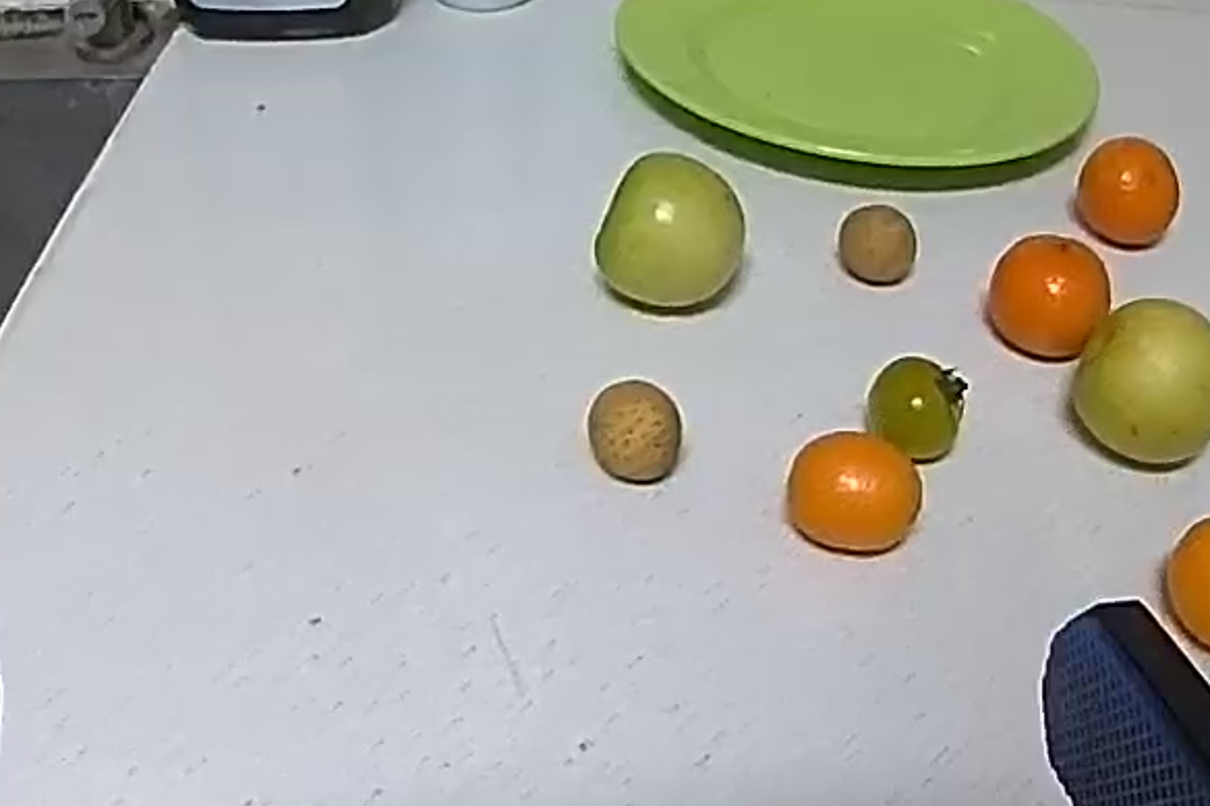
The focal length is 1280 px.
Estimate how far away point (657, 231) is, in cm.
39.8
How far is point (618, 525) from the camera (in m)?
0.340
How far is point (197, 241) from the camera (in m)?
0.456
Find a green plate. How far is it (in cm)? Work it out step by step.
Pixel: (862, 61)
Edge pixels: (617, 15), (1096, 103)
Span in pixels = √((1096 - 617)² + (103 - 15)²) = 487 px
Physical span ≈ 22.1 cm
Depth = focal length × physical span / span in pixels = 1280 × 22.1 / 487 = 58.1 cm
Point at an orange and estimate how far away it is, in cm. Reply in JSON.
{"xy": [850, 490], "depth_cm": 32.0}
